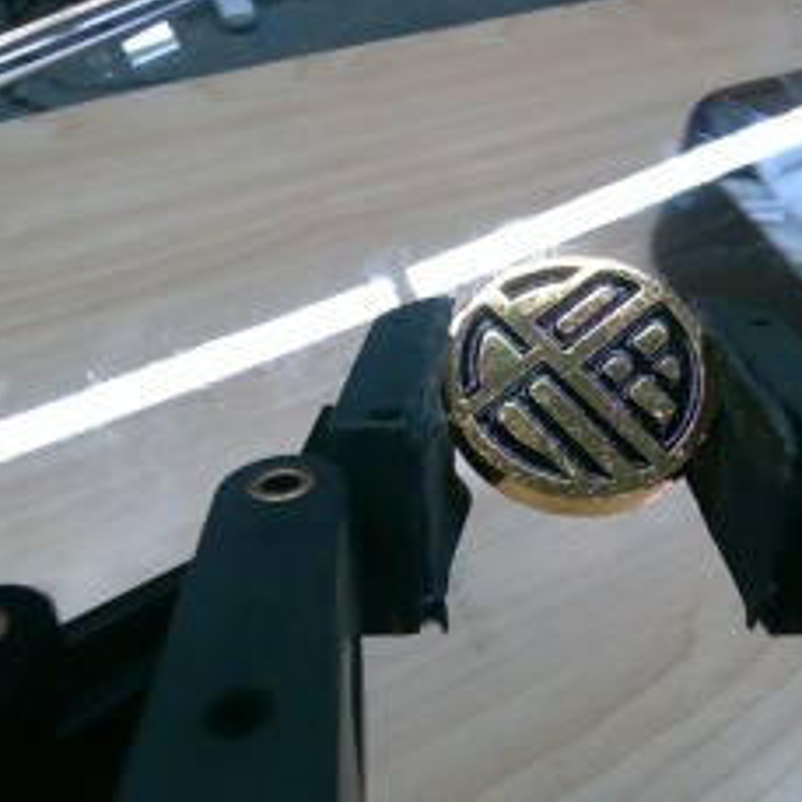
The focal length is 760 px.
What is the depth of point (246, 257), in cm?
31.9
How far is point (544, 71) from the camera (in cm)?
41.9
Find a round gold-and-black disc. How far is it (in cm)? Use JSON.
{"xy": [576, 390], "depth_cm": 9.8}
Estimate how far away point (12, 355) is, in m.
0.28
